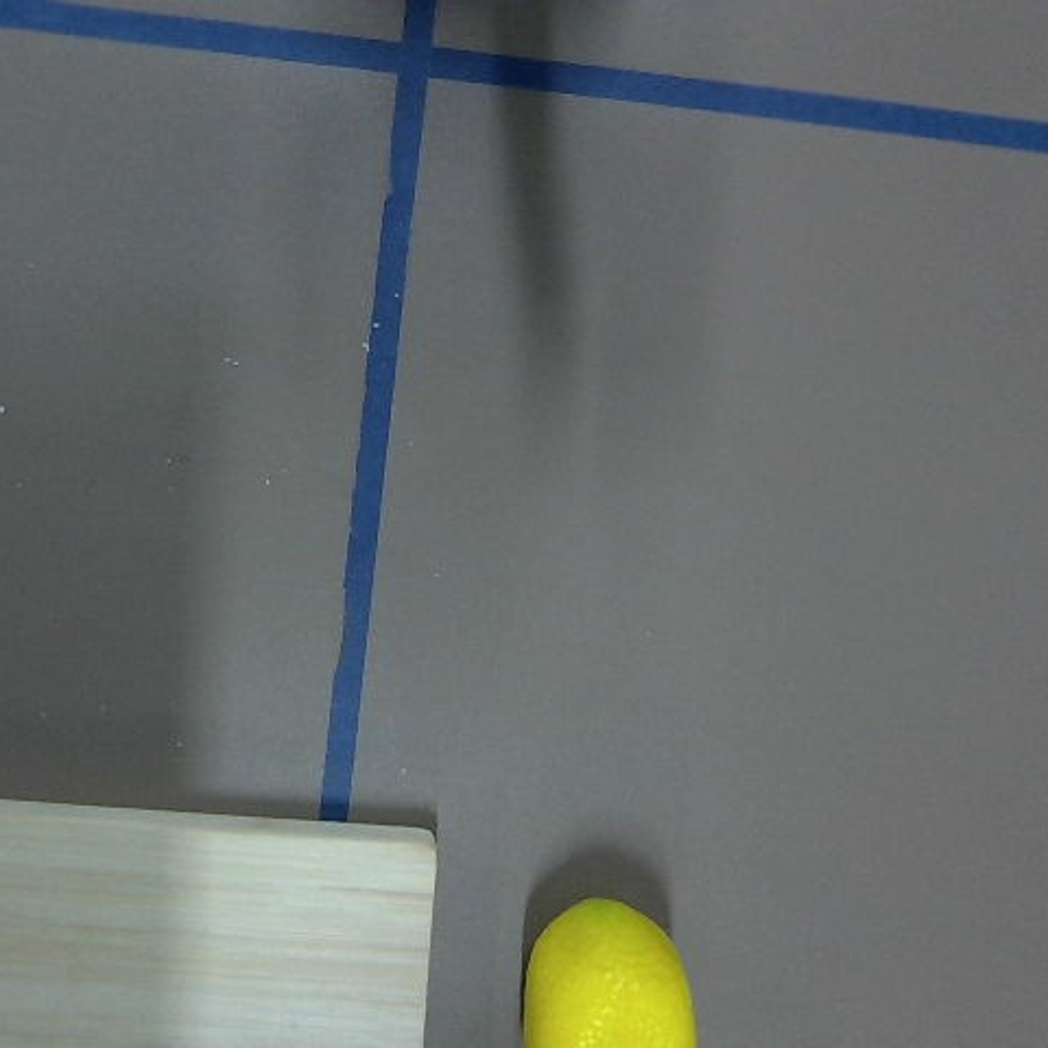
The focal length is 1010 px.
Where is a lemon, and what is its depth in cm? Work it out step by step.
Position in the image: (605, 977)
Endpoints: (529, 972), (684, 972)
Span in the image = 684 - 529 = 155 px
Physical span ≈ 4.9 cm
Distance = focal length × physical span / span in the image = 1010 × 4.9 / 155 = 31.9 cm
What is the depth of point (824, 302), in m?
0.341
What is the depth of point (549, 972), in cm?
32.1
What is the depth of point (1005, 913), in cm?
35.5
